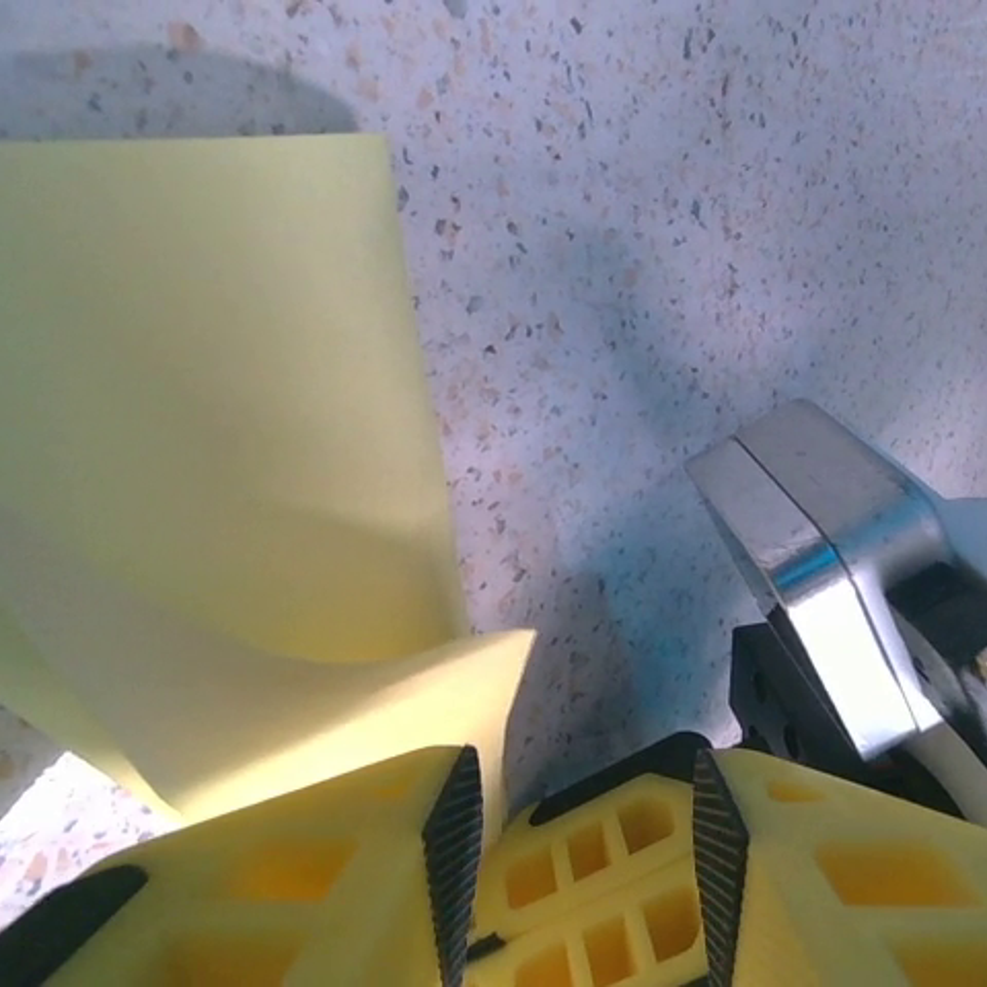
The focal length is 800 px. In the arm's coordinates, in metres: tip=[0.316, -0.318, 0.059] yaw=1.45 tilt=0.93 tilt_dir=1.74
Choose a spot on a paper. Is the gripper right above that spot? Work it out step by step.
Paper: pixel (190, 556)
Where the gripper would land: (353, 674)
Offset right in the image ≈ -0.020 m
Offset up in the image ≈ 0.024 m
Image right, in the arm's axes = (cos(yaw), sin(yaw)) = (cos(1.45), sin(1.45)) = (0.121, 0.993)
Image up, in the arm's axes = (-sin(yaw), cos(yaw)) = (-0.993, 0.121)
Move = offset right × image right + offset up × image up = -0.020 × (0.121, 0.993) + 0.024 × (-0.993, 0.121) = (-0.026, -0.017) m
Target = tip + move = (0.316, -0.318) + (-0.026, -0.017) = (0.290, -0.335) m
Distance to move = √((-0.026)² + (-0.017)²) = 0.031 m
Lined up (within 0.02 m)? 0.031 ≥ 0.02, so no
